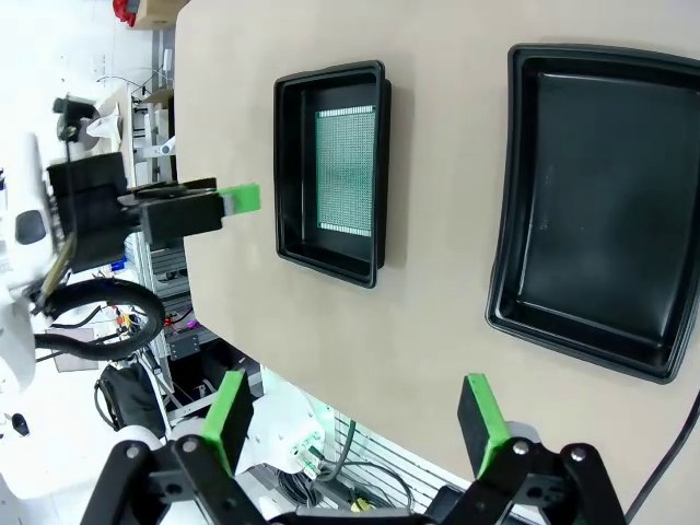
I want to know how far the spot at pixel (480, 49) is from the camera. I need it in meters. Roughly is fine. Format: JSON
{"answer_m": 0.24}
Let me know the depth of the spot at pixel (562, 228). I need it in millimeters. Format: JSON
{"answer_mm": 235}
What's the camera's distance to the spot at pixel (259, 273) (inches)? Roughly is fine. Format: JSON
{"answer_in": 20}
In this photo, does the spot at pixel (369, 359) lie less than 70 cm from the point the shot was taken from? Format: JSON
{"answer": true}
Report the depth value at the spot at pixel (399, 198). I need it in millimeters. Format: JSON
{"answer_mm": 329}
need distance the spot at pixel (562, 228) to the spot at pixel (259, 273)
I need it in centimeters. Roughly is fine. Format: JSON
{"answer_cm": 39}
